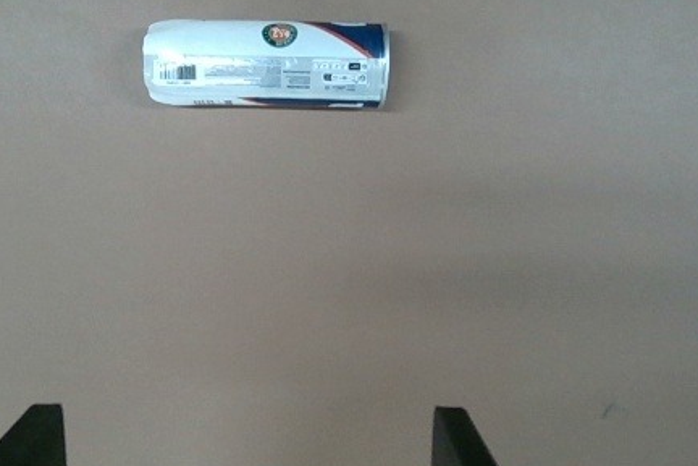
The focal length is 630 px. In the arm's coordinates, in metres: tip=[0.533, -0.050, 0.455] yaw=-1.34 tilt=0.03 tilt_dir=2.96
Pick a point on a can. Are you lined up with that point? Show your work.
Can: pixel (197, 62)
Where the gripper would land: (284, 213)
Offset right in the image ≈ -0.069 m
Offset up in the image ≈ 0.140 m
Image right, in the arm's axes = (cos(yaw), sin(yaw)) = (cos(-1.34), sin(-1.34)) = (0.229, -0.973)
Image up, in the arm's axes = (-sin(yaw), cos(yaw)) = (0.973, 0.229)
Move = offset right * image right + offset up * image up = -0.069 * (0.229, -0.973) + 0.140 * (0.973, 0.229) = (0.120, 0.099) m
Goal = tip + move = (0.533, -0.050) + (0.120, 0.099) = (0.653, 0.049) m
Length of the move = sqrt(0.120^2 + 0.099^2) = 0.156 m
Lined up (within 0.02 m)? 0.156 >= 0.02, so no
